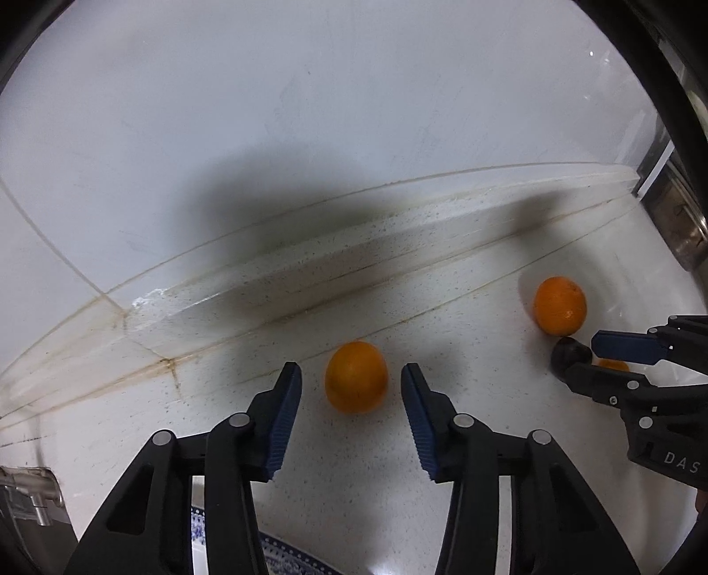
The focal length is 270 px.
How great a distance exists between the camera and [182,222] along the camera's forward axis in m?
0.090

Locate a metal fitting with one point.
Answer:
[31, 491]

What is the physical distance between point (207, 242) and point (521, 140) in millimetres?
183

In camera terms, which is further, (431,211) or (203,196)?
(431,211)

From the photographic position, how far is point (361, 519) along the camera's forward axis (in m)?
0.105

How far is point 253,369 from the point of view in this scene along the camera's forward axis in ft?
0.470

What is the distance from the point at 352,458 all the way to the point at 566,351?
0.139 metres

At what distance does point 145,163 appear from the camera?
62 millimetres

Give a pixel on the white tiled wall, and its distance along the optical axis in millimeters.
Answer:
[310,133], 84 millimeters

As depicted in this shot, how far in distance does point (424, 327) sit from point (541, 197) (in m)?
0.142

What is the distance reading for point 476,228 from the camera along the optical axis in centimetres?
16.0

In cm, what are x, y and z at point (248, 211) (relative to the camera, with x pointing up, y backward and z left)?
(3.7, -10.2, 4.2)

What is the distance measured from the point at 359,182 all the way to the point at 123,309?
0.136 meters

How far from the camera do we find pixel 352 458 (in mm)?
122

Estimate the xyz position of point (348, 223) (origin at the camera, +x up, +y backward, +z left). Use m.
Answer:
(0.038, -0.130, 0.001)

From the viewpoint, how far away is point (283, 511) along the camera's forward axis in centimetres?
10.6

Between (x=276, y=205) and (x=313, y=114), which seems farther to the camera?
(x=276, y=205)

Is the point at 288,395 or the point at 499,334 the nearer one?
the point at 288,395

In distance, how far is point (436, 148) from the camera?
0.111 meters

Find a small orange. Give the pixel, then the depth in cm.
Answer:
(356, 377), 11.5 cm
